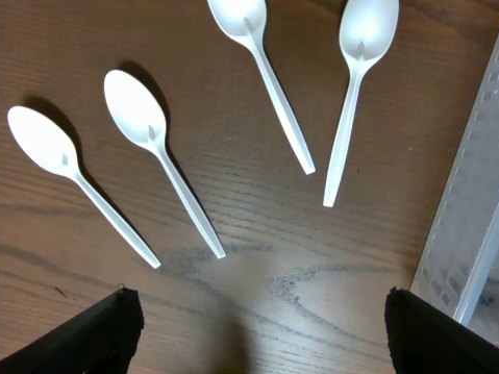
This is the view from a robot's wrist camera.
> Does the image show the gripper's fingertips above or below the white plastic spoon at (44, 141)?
Below.
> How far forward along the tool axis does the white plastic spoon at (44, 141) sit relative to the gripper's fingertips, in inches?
~7.3 in.
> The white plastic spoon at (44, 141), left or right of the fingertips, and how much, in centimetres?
17.0 cm left.
